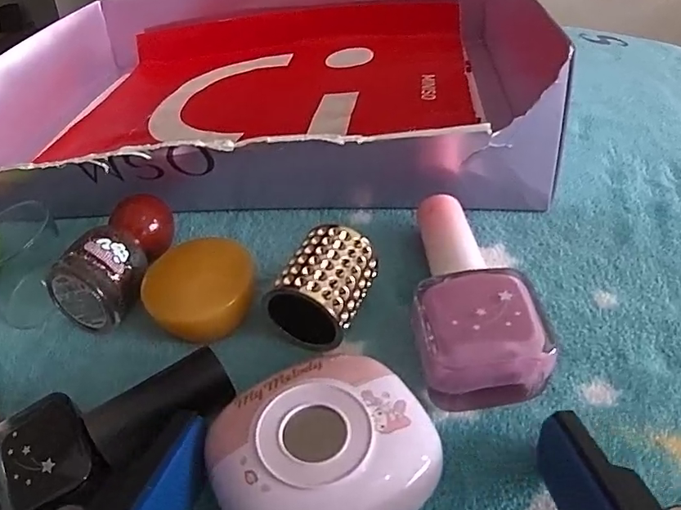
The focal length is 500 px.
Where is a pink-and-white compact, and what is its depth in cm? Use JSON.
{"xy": [323, 457], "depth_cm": 9.5}
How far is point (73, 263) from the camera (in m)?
0.14
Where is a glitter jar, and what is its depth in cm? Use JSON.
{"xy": [101, 280], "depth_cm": 14.1}
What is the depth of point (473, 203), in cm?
18.2
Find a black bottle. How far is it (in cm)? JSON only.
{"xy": [44, 457], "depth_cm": 9.8}
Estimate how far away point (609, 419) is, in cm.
12.0
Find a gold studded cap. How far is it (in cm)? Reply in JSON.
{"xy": [327, 284], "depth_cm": 13.3}
